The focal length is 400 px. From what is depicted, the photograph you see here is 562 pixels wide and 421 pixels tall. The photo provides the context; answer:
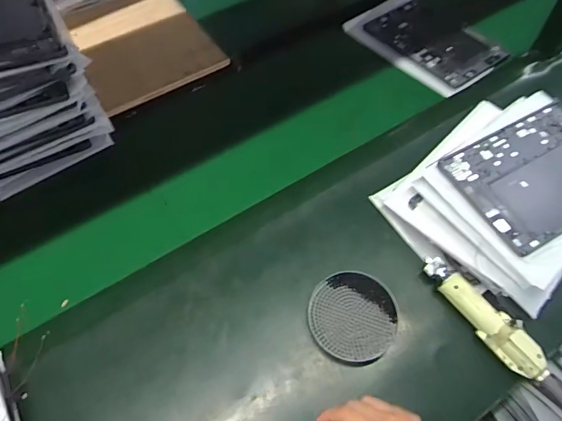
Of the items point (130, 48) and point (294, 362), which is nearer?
point (294, 362)

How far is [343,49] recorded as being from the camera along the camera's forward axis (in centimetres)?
81.5

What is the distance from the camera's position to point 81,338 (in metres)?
0.526

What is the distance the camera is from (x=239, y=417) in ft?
1.566

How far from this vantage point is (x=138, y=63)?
78.6 centimetres

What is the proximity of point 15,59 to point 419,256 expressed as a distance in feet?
1.912

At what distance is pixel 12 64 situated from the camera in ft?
1.617

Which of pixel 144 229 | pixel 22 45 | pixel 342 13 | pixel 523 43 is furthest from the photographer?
pixel 342 13

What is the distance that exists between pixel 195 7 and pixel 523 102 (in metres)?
0.744

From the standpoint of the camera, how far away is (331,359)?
1.658 ft

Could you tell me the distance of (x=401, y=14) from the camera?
863mm

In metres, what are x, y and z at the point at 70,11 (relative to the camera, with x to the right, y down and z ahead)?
(-0.435, -0.414, 0.833)

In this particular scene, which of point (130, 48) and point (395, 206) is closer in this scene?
point (395, 206)

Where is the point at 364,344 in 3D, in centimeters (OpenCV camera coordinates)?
(10.5, 16.8, 51.1)

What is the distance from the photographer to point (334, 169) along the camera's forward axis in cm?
63.1

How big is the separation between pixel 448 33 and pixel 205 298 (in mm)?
696

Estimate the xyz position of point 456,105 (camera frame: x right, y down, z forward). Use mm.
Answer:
(296, -177, 679)

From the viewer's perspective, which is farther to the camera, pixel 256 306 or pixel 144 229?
pixel 144 229

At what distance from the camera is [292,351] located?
518mm

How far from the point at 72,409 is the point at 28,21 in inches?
19.53

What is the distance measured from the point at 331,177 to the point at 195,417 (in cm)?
37.3

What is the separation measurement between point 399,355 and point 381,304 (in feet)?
0.209

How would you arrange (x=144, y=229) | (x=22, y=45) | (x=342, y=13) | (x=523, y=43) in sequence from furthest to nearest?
1. (x=342, y=13)
2. (x=523, y=43)
3. (x=144, y=229)
4. (x=22, y=45)
